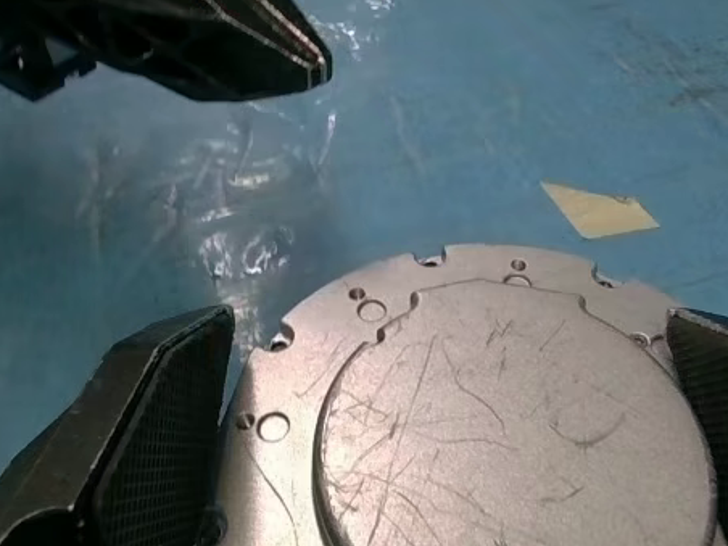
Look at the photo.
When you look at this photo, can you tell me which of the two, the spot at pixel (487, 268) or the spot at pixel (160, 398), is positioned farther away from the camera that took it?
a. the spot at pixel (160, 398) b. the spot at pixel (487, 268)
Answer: b
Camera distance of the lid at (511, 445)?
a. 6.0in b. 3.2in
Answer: b
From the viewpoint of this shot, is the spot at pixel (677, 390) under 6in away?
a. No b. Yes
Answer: b
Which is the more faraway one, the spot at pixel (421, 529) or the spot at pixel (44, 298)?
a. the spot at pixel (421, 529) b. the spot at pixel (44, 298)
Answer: b
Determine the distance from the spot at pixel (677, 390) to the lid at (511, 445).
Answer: 1.0in
